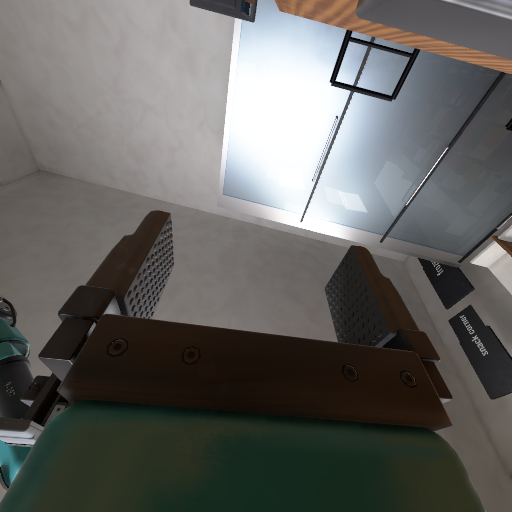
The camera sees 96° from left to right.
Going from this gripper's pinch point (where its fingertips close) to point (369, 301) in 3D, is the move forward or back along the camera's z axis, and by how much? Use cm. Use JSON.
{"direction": "back", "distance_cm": 3.1}

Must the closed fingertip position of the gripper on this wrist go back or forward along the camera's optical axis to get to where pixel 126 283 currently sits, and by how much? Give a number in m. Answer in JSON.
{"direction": "back", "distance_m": 0.053}

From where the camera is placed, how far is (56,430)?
0.143 ft

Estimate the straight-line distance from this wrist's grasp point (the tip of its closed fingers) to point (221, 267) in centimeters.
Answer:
422.7

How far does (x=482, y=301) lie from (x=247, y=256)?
3893 millimetres

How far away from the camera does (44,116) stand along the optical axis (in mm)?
4640

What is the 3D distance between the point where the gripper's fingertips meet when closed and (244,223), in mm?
5423

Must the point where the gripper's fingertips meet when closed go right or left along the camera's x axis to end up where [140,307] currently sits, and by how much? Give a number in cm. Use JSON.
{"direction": "left", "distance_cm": 4.7}

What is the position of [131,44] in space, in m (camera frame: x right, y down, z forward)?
(-1.995, -3.389, 3.693)

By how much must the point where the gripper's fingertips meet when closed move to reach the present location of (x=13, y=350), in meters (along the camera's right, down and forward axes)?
(-0.489, 0.190, 0.332)

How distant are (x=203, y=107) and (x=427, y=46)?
415.0cm

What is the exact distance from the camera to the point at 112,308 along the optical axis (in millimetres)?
74

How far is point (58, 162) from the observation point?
207.47 inches

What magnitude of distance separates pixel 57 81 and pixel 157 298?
6.29m

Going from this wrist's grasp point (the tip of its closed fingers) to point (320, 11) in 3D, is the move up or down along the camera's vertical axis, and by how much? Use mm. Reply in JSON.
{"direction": "up", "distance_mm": 726}

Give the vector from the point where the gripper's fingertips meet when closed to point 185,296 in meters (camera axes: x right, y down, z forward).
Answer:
(-1.129, 0.648, 3.556)

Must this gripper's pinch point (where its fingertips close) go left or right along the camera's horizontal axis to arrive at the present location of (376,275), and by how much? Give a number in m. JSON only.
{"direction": "right", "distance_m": 0.055}

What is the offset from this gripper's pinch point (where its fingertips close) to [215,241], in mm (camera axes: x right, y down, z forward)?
(-846, -302, 4678)

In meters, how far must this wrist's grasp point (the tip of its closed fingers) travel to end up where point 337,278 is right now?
0.05

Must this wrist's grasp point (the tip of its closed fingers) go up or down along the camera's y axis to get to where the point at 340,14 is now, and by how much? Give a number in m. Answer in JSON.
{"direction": "up", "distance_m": 0.685}
